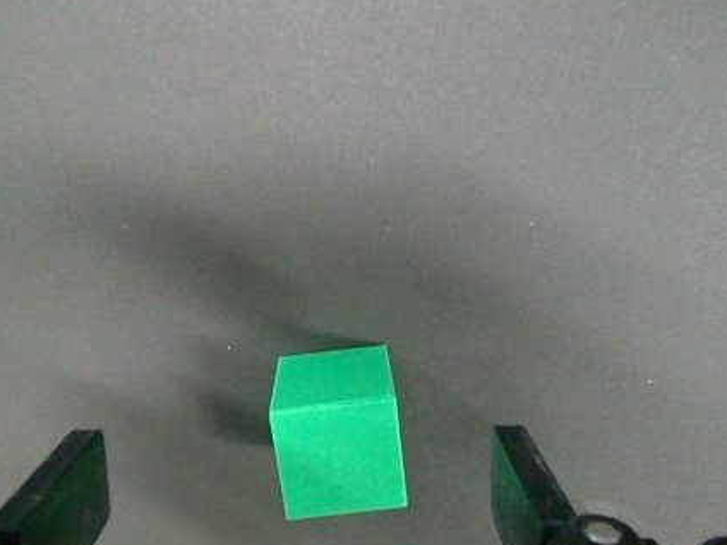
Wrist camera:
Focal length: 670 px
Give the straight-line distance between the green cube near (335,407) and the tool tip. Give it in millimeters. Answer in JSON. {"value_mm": 19}
